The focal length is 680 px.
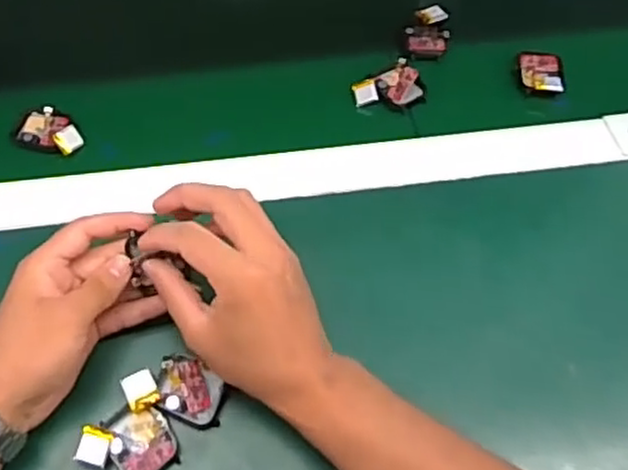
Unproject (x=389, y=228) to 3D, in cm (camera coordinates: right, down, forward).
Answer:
(5.2, -0.8, 50.9)

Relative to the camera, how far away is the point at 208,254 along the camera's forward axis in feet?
1.235

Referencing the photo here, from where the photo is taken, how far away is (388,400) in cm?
41.2

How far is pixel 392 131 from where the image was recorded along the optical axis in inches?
22.39

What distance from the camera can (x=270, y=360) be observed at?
38.9 cm

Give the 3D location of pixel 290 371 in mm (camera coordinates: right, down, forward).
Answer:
(-16, 73, 395)

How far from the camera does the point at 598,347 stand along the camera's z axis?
494 mm

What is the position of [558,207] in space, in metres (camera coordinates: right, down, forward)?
(0.172, -0.024, 0.520)

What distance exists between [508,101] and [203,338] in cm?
34.5

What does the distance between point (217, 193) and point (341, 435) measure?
0.483 feet

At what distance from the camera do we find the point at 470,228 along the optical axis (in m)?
0.511

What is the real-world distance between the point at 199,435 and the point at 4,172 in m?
0.256

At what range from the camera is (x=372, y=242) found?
0.506 m

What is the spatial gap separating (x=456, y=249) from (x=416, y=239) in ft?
0.091

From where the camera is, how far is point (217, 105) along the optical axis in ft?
1.790

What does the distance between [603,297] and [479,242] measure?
8.7cm

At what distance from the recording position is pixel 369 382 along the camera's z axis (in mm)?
417

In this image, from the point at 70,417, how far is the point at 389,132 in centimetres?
32.2
